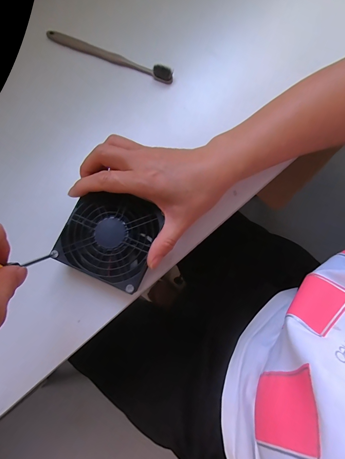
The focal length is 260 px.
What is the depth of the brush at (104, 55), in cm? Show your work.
Edge pixels: (46, 31), (173, 77)
Actual size across the view ≈ 16.9 cm
Size in the image = √((173 − 46)² + (77 − 31)²) = 135 px
Depth = focal length × actual size ÷ size in the image = 260 × 16.9 ÷ 135 = 32.5 cm
